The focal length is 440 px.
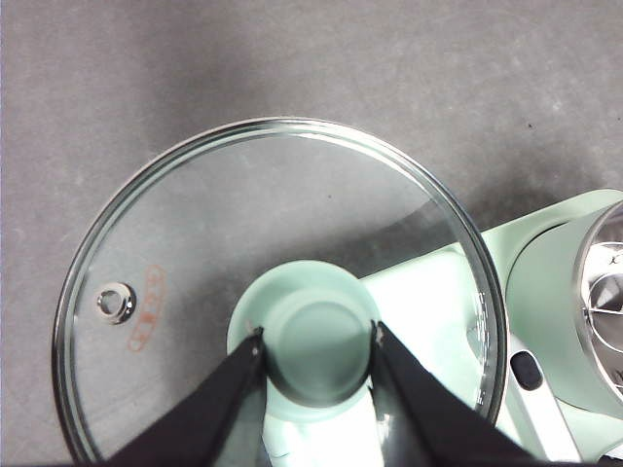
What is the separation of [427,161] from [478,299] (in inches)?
11.33

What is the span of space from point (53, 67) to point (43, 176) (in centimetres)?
10.6

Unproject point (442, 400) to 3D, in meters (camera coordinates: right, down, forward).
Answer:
(0.023, 0.031, 0.082)

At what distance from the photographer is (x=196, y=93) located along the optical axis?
1.383 feet

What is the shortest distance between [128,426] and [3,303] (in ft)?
0.475

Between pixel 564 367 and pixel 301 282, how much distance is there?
0.862 ft

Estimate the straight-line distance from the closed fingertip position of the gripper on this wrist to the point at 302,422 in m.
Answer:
0.022

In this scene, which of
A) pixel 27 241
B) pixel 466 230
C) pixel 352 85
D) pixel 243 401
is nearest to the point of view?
pixel 243 401

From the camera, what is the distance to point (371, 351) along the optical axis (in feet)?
0.375

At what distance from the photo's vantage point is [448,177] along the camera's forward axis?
1.424ft

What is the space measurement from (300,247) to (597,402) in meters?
0.251

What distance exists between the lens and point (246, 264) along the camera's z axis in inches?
15.46

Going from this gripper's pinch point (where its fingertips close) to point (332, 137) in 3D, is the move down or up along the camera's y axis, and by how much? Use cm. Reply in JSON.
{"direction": "up", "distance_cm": 6.6}

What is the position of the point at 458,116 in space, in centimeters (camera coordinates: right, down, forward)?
(14.2, -12.0, 44.9)

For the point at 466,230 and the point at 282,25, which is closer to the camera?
the point at 466,230

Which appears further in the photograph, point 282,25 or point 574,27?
point 574,27

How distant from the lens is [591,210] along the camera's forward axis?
1.258 ft

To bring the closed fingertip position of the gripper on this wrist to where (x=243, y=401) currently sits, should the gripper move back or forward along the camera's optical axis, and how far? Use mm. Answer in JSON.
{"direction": "back", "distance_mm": 29}

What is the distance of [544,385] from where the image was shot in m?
0.275

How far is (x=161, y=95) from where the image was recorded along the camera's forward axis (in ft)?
1.368

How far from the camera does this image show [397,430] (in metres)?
0.093

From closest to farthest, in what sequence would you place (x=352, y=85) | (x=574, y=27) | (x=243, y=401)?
(x=243, y=401) → (x=352, y=85) → (x=574, y=27)

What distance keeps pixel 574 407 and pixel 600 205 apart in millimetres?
171

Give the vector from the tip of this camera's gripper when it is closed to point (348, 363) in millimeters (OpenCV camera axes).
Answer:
(6, 2, -15)

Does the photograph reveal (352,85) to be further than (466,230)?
Yes

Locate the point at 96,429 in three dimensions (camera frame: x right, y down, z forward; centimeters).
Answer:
(-7.3, 6.4, 14.5)

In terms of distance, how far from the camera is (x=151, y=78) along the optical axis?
1.375 feet
